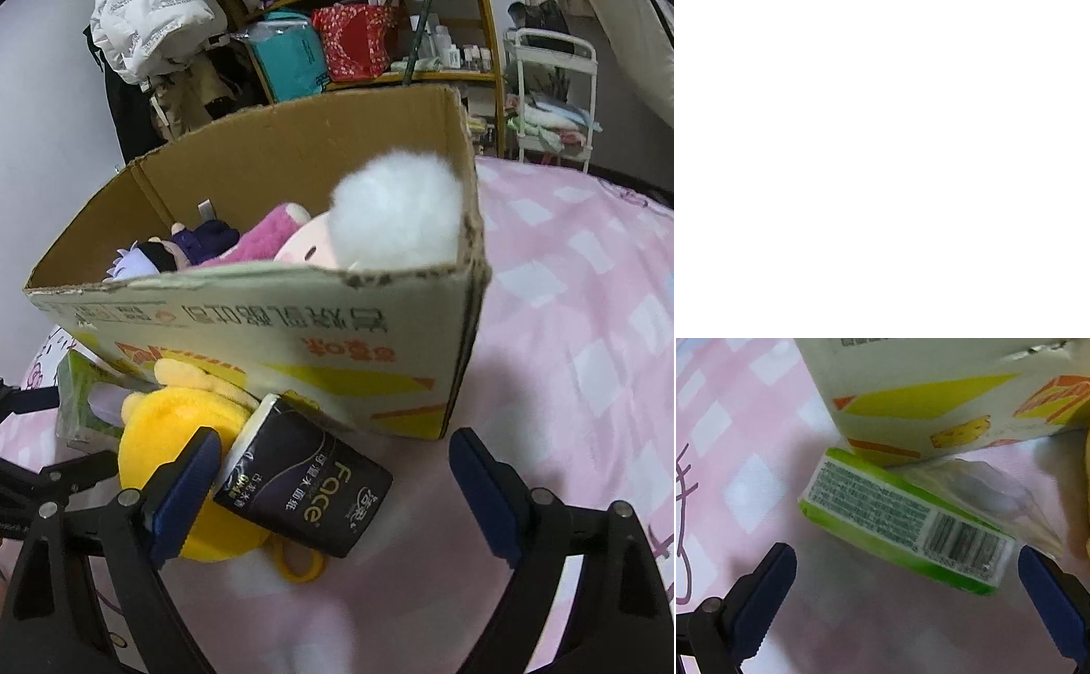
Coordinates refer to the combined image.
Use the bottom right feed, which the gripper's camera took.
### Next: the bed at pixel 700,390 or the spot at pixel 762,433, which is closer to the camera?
The spot at pixel 762,433

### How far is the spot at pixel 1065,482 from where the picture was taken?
0.133 meters

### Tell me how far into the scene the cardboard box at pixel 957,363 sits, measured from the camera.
0.067 meters

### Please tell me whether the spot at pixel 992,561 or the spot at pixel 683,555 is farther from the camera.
The spot at pixel 683,555

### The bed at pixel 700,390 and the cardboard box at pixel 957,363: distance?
0.223 meters

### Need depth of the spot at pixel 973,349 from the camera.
0.061 meters

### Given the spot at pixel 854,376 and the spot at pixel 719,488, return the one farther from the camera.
The spot at pixel 719,488

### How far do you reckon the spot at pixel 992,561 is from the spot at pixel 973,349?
0.067 meters

